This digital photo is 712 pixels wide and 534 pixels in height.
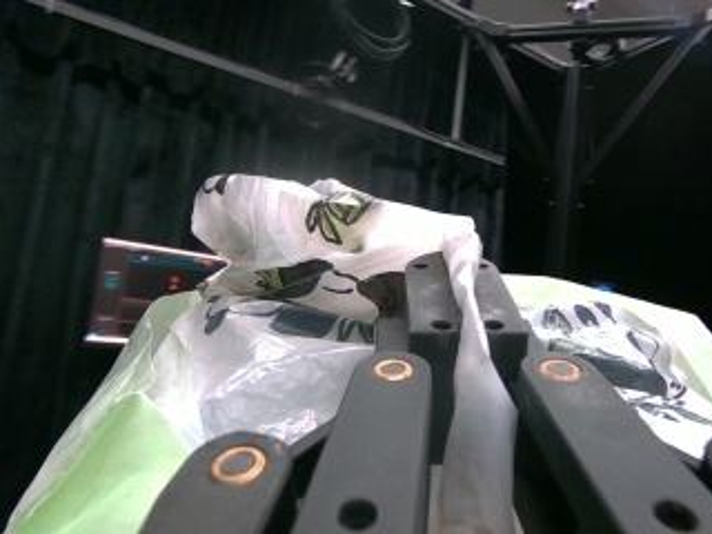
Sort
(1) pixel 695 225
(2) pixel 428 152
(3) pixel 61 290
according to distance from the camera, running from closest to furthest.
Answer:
(1) pixel 695 225 → (3) pixel 61 290 → (2) pixel 428 152

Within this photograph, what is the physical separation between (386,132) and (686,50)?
1416 millimetres

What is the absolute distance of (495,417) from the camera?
0.240 ft

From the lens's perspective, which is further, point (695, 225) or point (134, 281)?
point (134, 281)

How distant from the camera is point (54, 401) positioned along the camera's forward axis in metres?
1.82

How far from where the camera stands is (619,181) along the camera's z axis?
1472 millimetres

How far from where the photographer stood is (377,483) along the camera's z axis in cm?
5.3

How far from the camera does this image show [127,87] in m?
1.98

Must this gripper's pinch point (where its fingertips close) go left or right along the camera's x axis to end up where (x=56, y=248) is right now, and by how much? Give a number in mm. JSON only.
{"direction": "left", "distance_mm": 1098}

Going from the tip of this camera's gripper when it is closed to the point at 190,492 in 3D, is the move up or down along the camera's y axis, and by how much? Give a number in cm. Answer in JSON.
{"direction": "down", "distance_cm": 1.7}

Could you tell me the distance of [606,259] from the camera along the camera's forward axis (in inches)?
58.46

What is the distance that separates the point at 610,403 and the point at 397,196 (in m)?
2.42

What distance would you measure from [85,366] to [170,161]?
84.3 centimetres

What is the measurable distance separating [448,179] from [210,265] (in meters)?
1.37

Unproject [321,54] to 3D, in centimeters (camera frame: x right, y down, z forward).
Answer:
(-15.8, -100.4, 230.1)

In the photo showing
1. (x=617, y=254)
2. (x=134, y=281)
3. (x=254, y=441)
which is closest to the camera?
(x=254, y=441)

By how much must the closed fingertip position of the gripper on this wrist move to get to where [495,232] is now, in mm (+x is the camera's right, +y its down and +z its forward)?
(779, -205, 2594)

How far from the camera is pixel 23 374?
5.862 feet

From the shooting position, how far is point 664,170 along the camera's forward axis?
1.34m

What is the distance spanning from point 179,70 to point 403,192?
114.1 cm

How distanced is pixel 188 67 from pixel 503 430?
90.40 inches

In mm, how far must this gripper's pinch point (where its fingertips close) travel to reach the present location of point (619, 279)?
1545

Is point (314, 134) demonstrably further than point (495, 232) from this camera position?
No

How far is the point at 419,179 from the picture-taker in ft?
8.25

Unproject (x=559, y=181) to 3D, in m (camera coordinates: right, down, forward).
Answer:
(0.701, -0.295, 1.603)

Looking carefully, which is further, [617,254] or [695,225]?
[617,254]

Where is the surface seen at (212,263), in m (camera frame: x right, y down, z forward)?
(-0.521, -0.012, 1.826)
